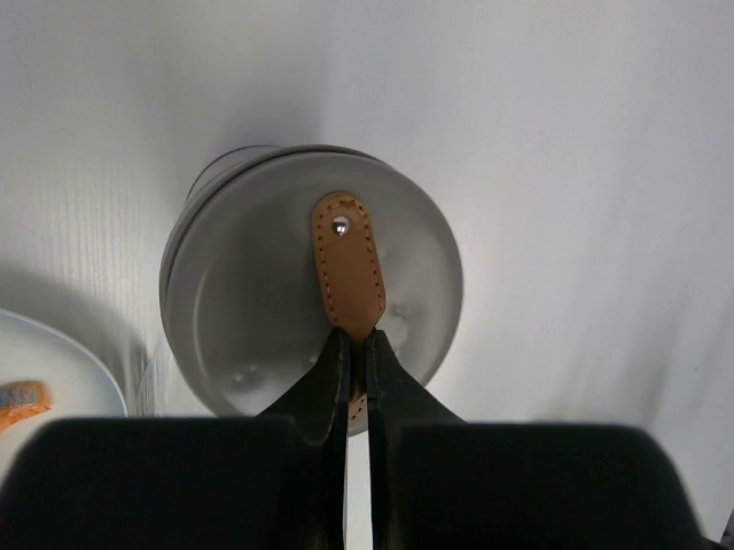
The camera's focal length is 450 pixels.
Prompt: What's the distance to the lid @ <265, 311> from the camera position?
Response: 145 millimeters

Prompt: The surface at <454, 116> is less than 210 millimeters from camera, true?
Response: no

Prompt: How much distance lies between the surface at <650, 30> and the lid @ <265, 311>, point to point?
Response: 390 millimeters

